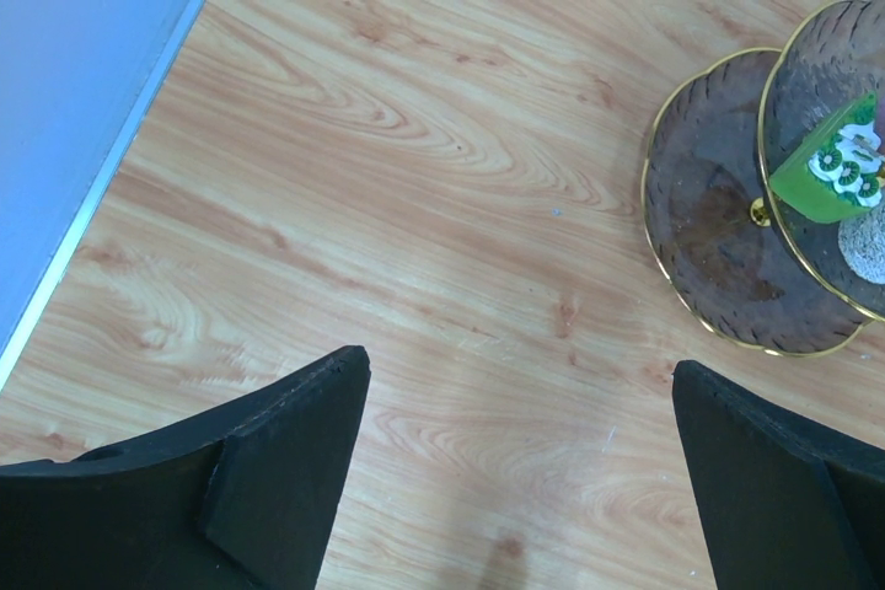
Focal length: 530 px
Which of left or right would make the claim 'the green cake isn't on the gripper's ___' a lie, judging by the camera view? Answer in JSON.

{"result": "right"}

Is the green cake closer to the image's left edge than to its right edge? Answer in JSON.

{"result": "no"}

